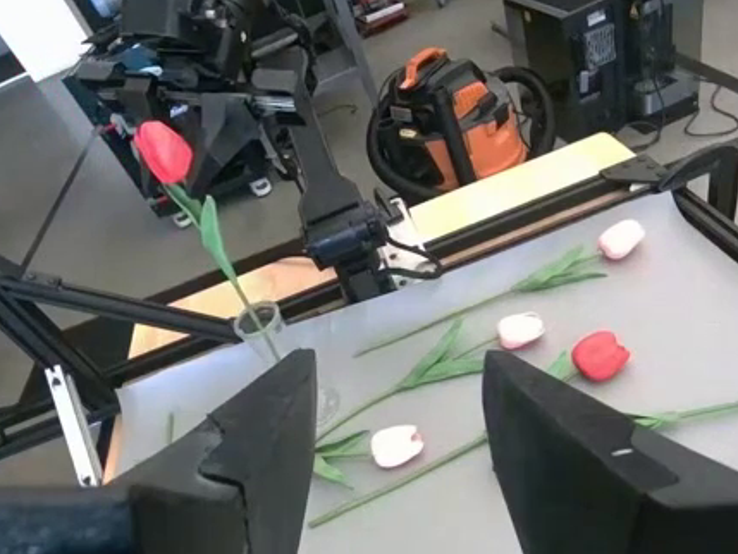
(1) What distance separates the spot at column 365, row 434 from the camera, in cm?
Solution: 54.9 cm
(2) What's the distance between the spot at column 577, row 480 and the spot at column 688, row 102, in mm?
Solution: 2483 mm
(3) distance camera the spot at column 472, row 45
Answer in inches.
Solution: 124.5 in
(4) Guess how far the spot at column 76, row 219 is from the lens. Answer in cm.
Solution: 318.0 cm
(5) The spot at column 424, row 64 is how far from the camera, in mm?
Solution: 1805 mm
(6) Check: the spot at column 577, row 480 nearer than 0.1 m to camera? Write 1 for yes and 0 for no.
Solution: 1
